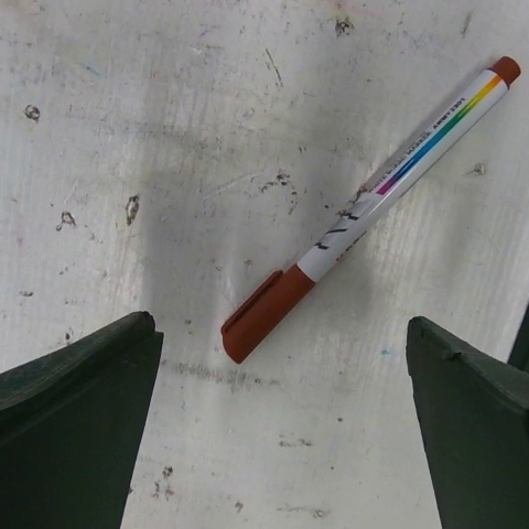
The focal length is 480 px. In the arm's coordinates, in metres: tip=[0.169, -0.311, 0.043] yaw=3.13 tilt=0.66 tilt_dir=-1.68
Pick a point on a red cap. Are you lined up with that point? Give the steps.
Red cap: pixel (283, 289)
Where the gripper would land if lowered straight down: (277, 300)
Error right in the picture: about 0.002 m
Error up in the picture: about 0.004 m
Picture right, in the arm's axes = (cos(yaw), sin(yaw)) = (cos(3.13), sin(3.13)) = (-1.000, 0.012)
Picture up, in the arm's axes = (-sin(yaw), cos(yaw)) = (-0.012, -1.000)
Move = error right * picture right + error up * picture up = 0.002 * (-1.000, 0.012) + 0.004 * (-0.012, -1.000) = (-0.002, -0.004) m
Target = tip + move = (0.169, -0.311) + (-0.002, -0.004) = (0.167, -0.315) m
Length of the move = sqrt((-0.002)^2 + (-0.004)^2) = 0.004 m
Lined up (within 0.02 m)? 0.004 < 0.02, so yes
